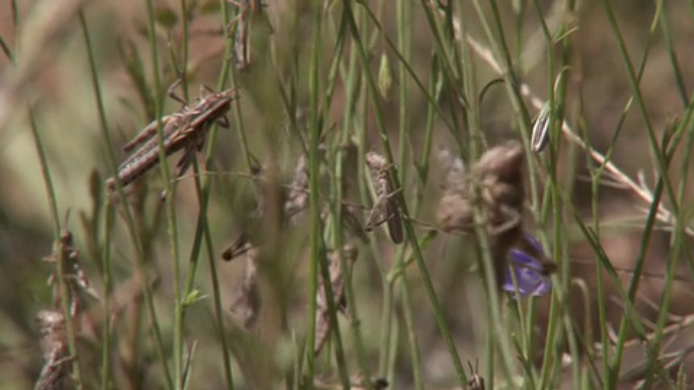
The small purple flower located at (526, 271) from the brown grasshopper located at (174, 135), distance? -> 8.2 centimetres
Pixel (55, 326) from pixel (351, 216), distance? -> 7.9 centimetres
Let me know the depth of the small purple flower located at (526, 271). -> 41.2 centimetres
What's the z-distance of the brown grasshopper located at (174, 135) from the camera? -> 40.8 centimetres
How far is pixel (55, 326) from me, looking through this camera? -> 45.4 centimetres
